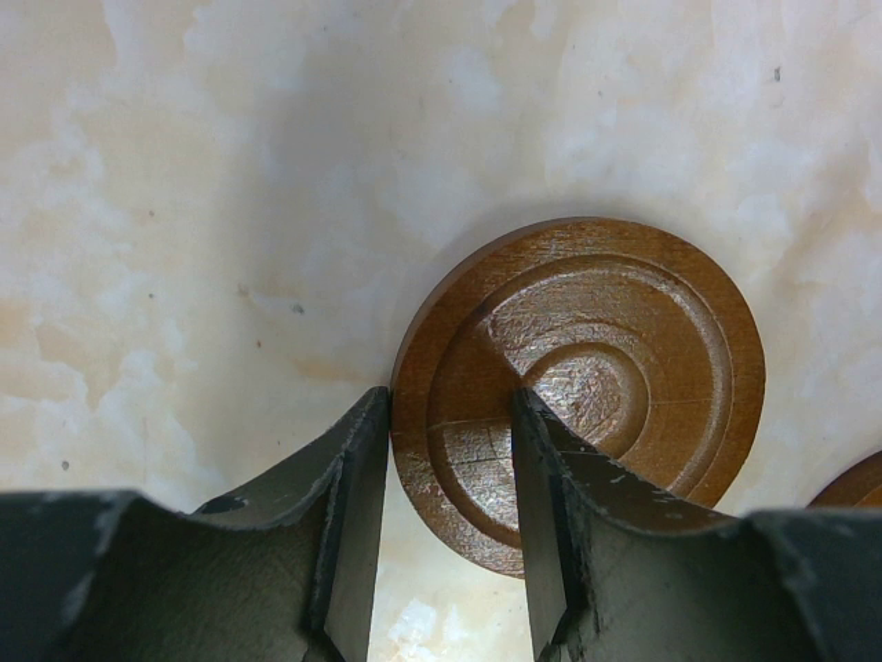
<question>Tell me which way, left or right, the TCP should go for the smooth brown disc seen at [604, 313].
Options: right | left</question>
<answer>right</answer>
